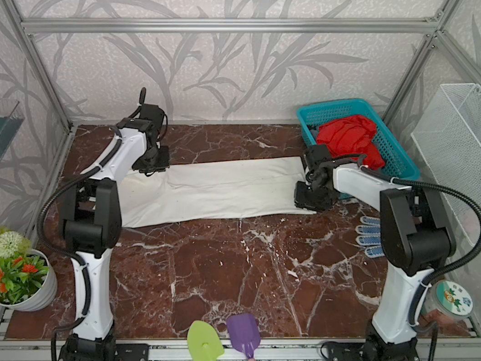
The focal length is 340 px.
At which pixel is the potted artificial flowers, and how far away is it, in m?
(18, 277), 0.715 m
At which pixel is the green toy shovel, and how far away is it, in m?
(205, 346), 0.759 m
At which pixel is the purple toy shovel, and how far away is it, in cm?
(245, 331), 78.3 cm
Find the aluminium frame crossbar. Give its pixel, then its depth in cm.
(29, 26), 95.8 cm
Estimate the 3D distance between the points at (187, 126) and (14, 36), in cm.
60.2
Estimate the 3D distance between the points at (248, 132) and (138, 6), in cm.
55.5
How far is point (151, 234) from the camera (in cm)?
96.1
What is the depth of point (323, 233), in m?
0.964
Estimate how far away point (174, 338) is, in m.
0.790
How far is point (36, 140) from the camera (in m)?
1.096
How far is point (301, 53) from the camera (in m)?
1.080
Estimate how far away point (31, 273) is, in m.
0.733
